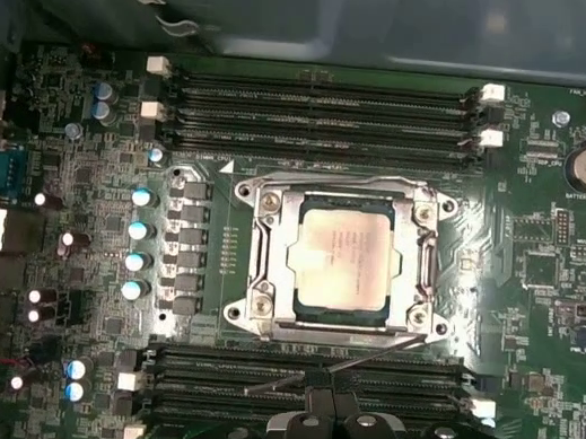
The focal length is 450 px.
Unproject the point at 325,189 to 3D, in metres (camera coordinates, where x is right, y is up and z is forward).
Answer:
(0.015, 0.014, 0.209)

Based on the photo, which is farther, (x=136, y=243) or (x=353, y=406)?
(x=136, y=243)

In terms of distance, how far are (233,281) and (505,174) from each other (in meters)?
0.139

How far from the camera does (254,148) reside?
21.1 centimetres

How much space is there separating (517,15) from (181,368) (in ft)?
0.657

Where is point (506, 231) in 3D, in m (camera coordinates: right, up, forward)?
(0.101, -0.006, 0.208)

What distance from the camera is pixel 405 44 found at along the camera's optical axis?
193mm

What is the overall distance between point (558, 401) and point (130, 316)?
0.202 meters

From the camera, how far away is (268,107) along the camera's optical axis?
0.211 meters

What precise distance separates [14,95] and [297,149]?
0.443ft

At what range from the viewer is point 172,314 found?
0.207m

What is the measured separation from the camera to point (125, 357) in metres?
0.187

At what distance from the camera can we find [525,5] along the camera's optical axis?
6.17 inches

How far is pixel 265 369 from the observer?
7.92 inches

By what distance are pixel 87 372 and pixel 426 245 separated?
16.3 centimetres

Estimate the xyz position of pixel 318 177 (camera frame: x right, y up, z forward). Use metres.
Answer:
(0.012, 0.019, 0.209)

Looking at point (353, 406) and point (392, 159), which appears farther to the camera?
point (392, 159)

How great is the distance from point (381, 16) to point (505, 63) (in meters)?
0.070

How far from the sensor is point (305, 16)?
18.3 centimetres

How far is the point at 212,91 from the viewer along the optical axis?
0.213 m
